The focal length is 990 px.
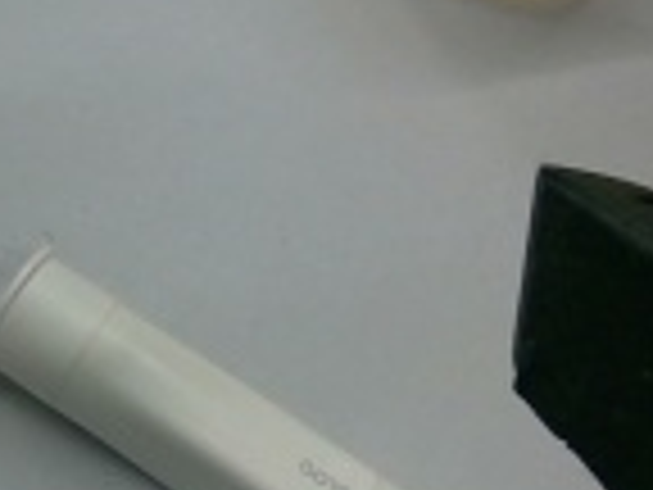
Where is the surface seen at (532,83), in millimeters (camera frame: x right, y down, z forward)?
(60, -49, 313)

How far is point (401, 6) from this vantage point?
31.1 cm

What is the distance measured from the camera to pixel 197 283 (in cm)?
23.2

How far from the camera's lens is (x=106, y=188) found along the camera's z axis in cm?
23.5

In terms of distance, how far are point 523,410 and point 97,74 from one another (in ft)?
0.437

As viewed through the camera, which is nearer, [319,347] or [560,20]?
[319,347]

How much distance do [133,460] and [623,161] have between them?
18.0 cm

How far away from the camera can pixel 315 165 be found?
0.264 metres

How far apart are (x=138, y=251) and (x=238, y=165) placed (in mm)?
40

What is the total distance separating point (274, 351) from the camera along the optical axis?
23.1 centimetres

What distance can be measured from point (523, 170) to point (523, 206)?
0.013 m

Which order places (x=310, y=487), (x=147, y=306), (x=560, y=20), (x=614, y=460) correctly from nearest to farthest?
(x=614, y=460) → (x=310, y=487) → (x=147, y=306) → (x=560, y=20)

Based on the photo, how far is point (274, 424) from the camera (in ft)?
0.649

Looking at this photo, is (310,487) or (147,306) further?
(147,306)

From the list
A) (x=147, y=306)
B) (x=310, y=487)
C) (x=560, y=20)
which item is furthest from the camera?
(x=560, y=20)

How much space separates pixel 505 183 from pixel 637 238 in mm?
196

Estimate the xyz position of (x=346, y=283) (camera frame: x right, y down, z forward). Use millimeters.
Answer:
(4, 9, 249)

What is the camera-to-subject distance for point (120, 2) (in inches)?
10.60

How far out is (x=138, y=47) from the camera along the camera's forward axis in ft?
0.863

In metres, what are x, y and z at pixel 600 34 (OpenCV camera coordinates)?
(0.086, -0.069, 0.338)

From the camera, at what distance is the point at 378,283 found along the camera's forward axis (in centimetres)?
25.2

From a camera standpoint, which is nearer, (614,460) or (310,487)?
(614,460)

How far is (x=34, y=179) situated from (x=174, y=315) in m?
0.047
